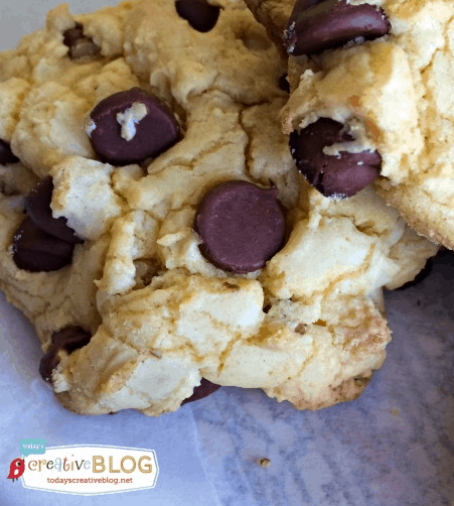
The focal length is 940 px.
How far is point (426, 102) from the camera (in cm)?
10.1
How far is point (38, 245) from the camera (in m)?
0.119
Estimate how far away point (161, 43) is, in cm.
11.9
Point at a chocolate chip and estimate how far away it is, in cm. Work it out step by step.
Position in the image: (240, 226)
Edges: (230, 271), (250, 182)
Size in the image = √((250 - 230)² + (271 - 182)²) = 91 px
True size ≈ 1.1 cm
Distance = focal length × true size / size in the image = 940 × 1.1 / 91 = 11.4 cm
